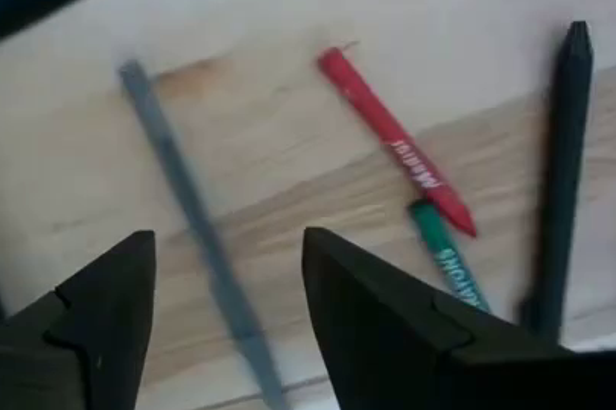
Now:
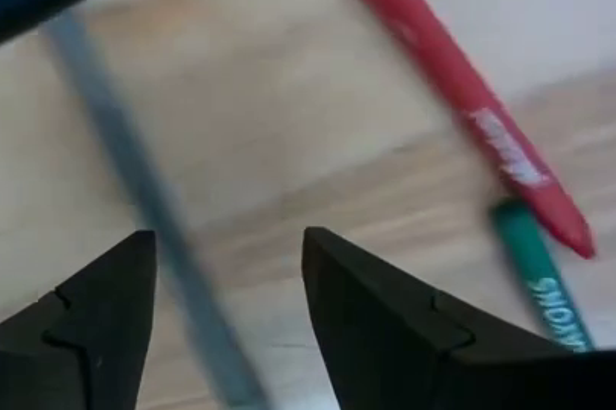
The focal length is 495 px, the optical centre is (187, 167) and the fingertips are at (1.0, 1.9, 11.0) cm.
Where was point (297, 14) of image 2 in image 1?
[282, 81]
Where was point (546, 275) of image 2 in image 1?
[446, 247]
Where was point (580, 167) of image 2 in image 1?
[464, 177]
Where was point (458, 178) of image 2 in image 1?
[385, 184]
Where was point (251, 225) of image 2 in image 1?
[255, 215]
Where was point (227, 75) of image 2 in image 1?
[239, 118]
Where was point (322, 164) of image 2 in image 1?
[301, 174]
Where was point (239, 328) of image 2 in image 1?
[246, 286]
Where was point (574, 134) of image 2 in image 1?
[460, 156]
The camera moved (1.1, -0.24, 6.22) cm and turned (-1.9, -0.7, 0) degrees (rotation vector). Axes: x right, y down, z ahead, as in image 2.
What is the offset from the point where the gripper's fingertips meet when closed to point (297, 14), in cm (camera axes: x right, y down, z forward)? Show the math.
Match in image 1: (282, 81)
Lens distortion: small
Corrected for the turn = (282, 81) rotated by (1.9, 0.7, 0) degrees = (289, 64)
Parallax in y = 64 − 14 = 50 px
Pixels from centre = 64 − 167 = -103 px
Depth = (focal length × move down − pixels from centre × move ahead) / parallax = (495 × (-0.24) − (-103) × 6.22) / 50 = (-118.8 − (-640.66)) / 50 = 521.86 / 50 = 10.4 cm
Right of the camera = (x − centre x) × depth / focal length = (297 − 187) × 10.4 / 495 = 2.3 cm
Down from the camera = (y − centre y) × depth / focal length = (14 − 167) × 10.4 / 495 = -3.2 cm
Offset = (right, down, depth) − fingertips = (2.3, -3.2, 10.4) − (1.0, 1.9, 11.0) = (1.3, -5.1, -0.6) cm
Is that point where the fingertips would close? no
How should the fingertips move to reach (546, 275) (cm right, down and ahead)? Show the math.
Match in image 1: (446, 247)
Lens distortion: small
Corrected for the turn = (446, 247) rotated by (1.9, 0.7, 0) degrees = (452, 231)
Parallax in x = 452 − 546 = -94 px
Pixels from centre = 452 − 187 = 265 px
Depth = (focal length × move right − pixels from centre × move ahead) / parallax = (495 × 1.1 − 265 × 6.22) / (-94) = (544.5 − 1648.3) / (-94) = -1103.8 / (-94) = 11.7 cm
Right of the camera = (x − centre x) × depth / focal length = (546 − 187) × 11.7 / 495 = 8.5 cm
Down from the camera = (y − centre y) × depth / focal length = (275 − 167) × 11.7 / 495 = 2.6 cm
Offset = (right, down, depth) − fingertips = (8.5, 2.6, 11.7) − (1.0, 1.9, 11.0) = (7.5, 0.7, 0.7) cm
Is that point where the fingertips would close? no
